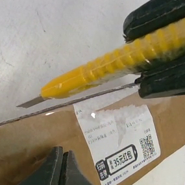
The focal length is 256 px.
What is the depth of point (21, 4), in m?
0.242
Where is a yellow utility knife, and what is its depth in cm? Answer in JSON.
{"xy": [150, 45], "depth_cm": 9.3}
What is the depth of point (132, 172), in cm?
19.3
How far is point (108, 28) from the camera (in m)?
0.317
